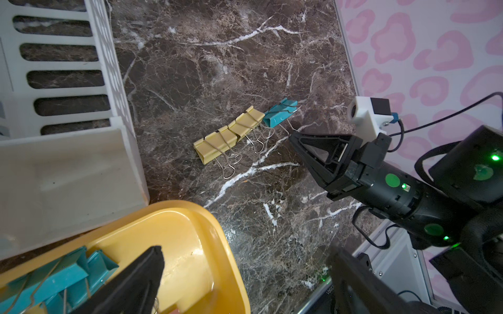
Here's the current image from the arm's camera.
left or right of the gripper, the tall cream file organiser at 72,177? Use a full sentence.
To reach the tall cream file organiser at 72,177, the hand has to go left.
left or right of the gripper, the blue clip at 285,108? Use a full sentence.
To reach the blue clip at 285,108, the hand has to go right.
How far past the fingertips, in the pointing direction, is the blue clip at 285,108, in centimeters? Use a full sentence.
In the gripper's forward direction, the gap from the tips to the blue clip at 285,108 measures 21.2 centimeters.
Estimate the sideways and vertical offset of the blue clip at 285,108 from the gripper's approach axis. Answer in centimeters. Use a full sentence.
The sideways and vertical offset from the gripper's axis to the blue clip at 285,108 is 6.2 centimeters right and 2.7 centimeters up.
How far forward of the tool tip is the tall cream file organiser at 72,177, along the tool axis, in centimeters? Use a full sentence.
Looking down the gripper's axis, the fingertips are behind the tall cream file organiser at 72,177 by 7.8 centimeters.
